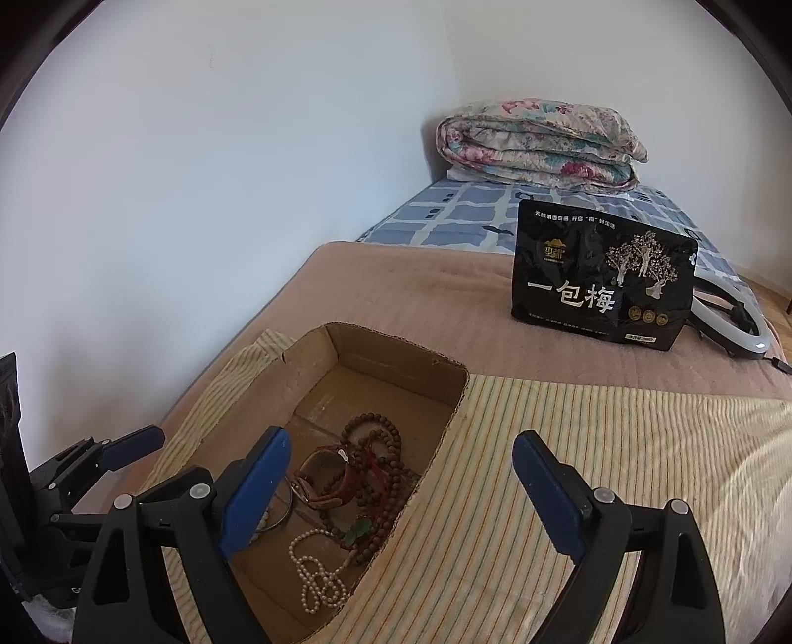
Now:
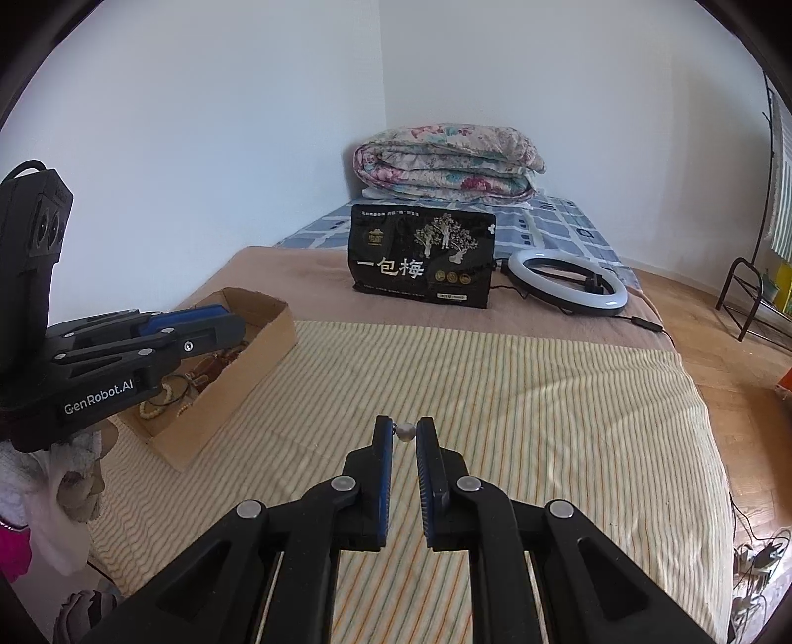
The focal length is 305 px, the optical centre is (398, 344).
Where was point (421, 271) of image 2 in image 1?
[612, 304]
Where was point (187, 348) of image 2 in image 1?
moved
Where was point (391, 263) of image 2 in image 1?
[576, 289]
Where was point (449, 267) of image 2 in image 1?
[645, 303]
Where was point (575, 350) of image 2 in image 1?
[750, 410]
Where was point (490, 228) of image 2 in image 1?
[692, 257]
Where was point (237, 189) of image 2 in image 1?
[310, 169]
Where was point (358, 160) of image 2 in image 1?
[441, 136]
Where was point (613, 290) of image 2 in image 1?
[755, 324]
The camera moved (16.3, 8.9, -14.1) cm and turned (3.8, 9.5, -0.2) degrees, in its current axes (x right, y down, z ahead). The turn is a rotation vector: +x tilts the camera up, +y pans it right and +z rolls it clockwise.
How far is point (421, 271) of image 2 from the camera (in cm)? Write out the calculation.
Match in image 1: (612, 304)
Lens distortion: too large to triangulate
Estimated depth ≈ 47.3 cm
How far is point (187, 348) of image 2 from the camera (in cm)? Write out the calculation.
Match in image 1: it moved, so can't triangulate
Estimated depth ≈ 12.5 cm
